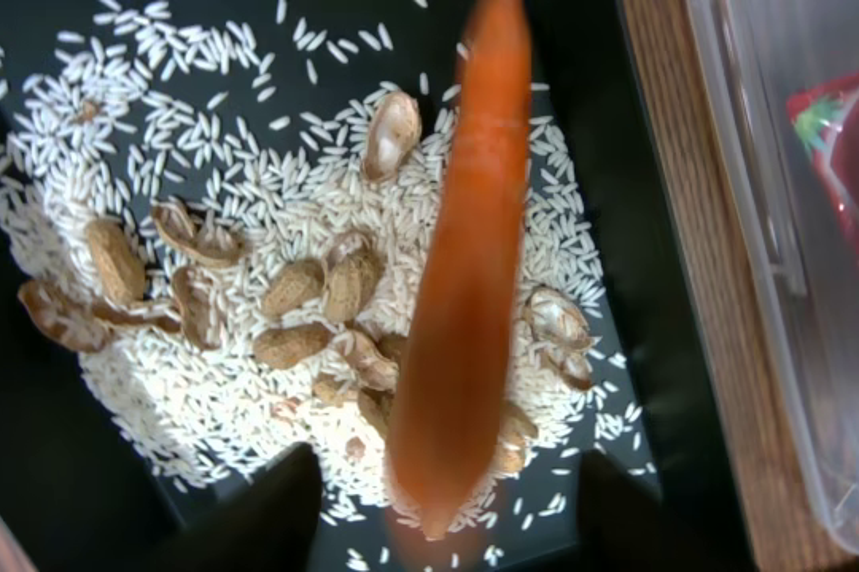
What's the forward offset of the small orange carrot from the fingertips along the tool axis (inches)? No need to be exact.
About 3 in
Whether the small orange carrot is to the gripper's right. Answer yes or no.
Yes
